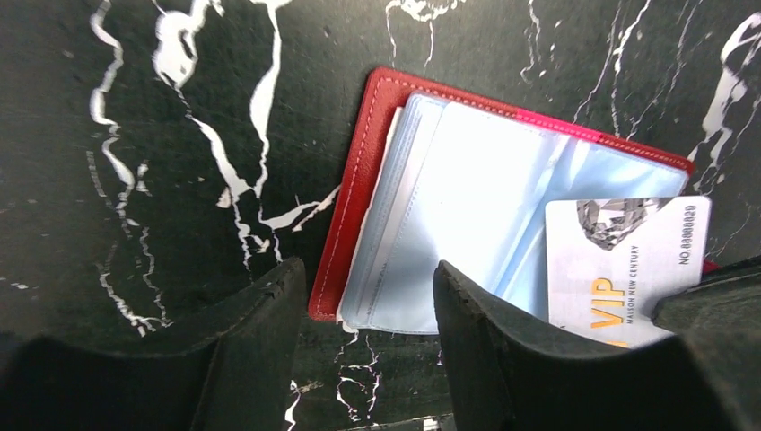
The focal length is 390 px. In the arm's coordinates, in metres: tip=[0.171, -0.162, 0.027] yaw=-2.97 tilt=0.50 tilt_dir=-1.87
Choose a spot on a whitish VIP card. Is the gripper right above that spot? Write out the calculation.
Whitish VIP card: pixel (625, 242)
Spot straight below the gripper: (363, 257)
Error right in the picture ~ 0.100 m
Error up in the picture ~ 0.006 m
Picture right, in the arm's axes = (cos(yaw), sin(yaw)) = (cos(-2.97), sin(-2.97)) = (-0.985, -0.171)
Picture up, in the arm's axes = (-sin(yaw), cos(yaw)) = (0.171, -0.985)
Move = error right * picture right + error up * picture up = 0.100 * (-0.985, -0.171) + 0.006 * (0.171, -0.985) = (-0.097, -0.023) m
Target = tip + move = (0.171, -0.162) + (-0.097, -0.023) = (0.074, -0.185) m
Distance to move = sqrt((-0.097)**2 + (-0.023)**2) = 0.100 m
Lined up (within 0.02 m)? 0.100 >= 0.02, so no
